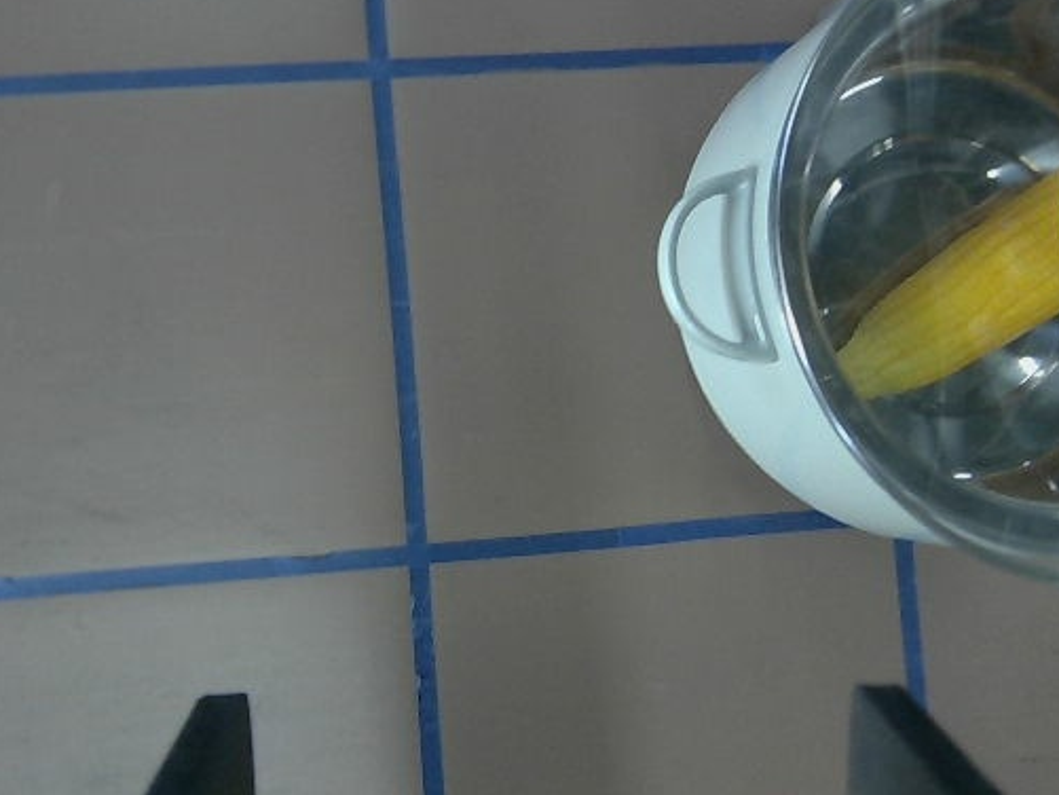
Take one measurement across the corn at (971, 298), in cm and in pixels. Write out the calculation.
Actual size ≈ 4.6 cm
Endpoints: (944, 250), (999, 345)
Apparent size = √((999 - 944)² + (345 - 250)²) = 110 px
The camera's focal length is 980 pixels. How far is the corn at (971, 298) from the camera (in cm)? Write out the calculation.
Depth = focal length × actual size / apparent size = 980 × 4.6 / 110 = 41.0 cm
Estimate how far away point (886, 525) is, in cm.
39.2
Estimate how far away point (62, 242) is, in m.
0.460
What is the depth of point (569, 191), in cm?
48.0
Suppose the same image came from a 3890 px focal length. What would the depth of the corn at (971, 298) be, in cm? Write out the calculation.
Depth = focal length × actual size / apparent size = 3890 × 4.6 / 110 = 162.7 cm
